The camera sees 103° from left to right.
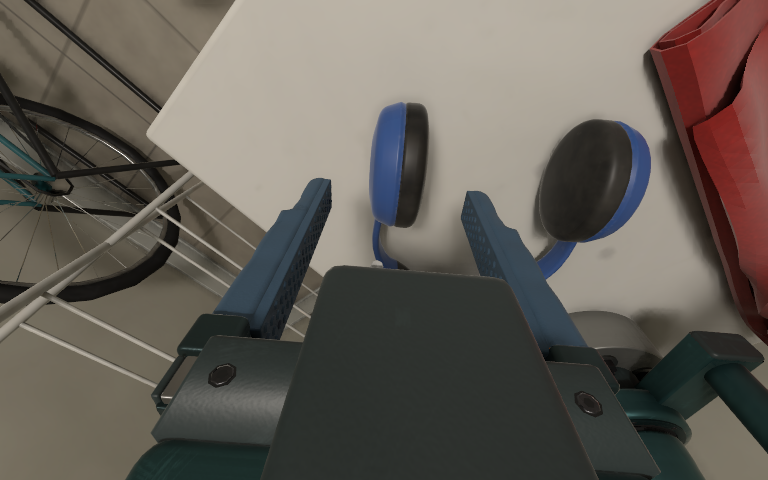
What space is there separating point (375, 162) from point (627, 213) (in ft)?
0.492

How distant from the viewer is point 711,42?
16.9cm

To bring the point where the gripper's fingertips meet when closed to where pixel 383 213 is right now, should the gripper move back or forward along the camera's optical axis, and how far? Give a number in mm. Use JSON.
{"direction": "forward", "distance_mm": 25}

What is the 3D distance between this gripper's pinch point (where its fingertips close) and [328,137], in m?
0.100

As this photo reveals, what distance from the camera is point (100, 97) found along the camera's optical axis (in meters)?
1.040

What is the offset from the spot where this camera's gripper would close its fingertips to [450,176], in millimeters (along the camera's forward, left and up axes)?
(81, -46, 29)

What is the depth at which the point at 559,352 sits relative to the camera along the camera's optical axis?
77mm

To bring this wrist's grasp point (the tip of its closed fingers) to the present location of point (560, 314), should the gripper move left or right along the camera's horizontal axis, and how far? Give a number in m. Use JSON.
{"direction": "right", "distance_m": 0.044}

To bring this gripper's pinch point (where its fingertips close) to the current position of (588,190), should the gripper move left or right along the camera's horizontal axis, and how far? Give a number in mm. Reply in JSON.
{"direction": "right", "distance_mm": 113}

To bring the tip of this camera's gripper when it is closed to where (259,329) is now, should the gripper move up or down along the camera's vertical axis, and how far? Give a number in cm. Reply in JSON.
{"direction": "down", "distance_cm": 4.5}

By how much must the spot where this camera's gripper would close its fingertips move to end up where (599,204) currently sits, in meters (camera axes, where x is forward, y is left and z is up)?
(0.010, -0.116, -0.002)

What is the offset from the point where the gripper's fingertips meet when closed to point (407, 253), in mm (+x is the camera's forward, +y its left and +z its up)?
(128, -15, -35)

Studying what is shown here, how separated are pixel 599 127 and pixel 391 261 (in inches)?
6.94

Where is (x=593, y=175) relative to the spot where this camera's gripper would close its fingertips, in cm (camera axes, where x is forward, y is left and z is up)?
(1.3, -11.4, 1.5)

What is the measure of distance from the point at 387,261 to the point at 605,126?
0.579 feet

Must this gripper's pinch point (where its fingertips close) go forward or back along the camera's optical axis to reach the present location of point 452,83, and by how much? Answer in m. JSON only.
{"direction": "forward", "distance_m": 0.043}

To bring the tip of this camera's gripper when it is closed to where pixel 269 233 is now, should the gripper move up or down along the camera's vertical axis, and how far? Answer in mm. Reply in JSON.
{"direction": "down", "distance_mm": 20}

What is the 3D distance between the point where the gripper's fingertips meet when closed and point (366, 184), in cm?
9.4

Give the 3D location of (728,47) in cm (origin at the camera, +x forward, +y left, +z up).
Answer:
(17.3, -19.3, 10.8)

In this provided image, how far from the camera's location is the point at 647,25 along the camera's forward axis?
7.36 inches
